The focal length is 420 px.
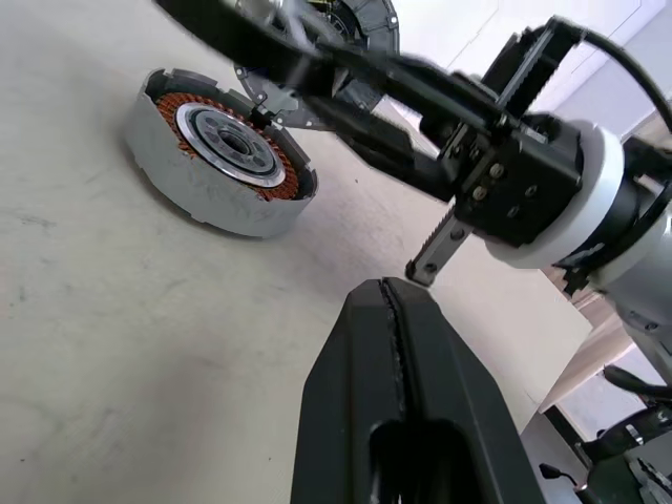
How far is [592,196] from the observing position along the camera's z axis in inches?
5.53

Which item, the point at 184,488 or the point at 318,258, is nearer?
the point at 184,488

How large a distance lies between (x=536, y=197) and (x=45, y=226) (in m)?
0.163

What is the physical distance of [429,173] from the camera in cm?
16.1

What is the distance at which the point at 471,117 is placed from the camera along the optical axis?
148 mm

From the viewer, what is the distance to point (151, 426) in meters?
0.109

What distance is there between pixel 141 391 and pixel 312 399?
72mm

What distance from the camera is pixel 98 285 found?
127 mm

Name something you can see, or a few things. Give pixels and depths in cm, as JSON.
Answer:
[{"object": "housing", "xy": [222, 158], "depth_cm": 18.0}]

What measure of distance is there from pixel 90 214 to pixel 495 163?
0.461 feet

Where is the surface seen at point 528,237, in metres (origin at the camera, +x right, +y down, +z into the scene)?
(0.074, -0.005, 0.159)

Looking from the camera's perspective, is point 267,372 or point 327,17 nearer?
point 267,372

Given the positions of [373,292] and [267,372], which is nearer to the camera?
[373,292]

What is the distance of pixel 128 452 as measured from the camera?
0.101 m

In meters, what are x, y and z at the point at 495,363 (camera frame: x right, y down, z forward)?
(0.109, 0.078, 0.283)

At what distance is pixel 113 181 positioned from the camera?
0.162m

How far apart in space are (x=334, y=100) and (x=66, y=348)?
0.372ft

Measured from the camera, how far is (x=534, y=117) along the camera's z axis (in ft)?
0.540
